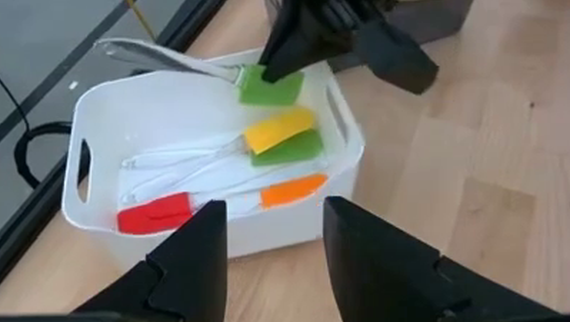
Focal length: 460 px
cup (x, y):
No cup in this image
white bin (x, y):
(99, 181)
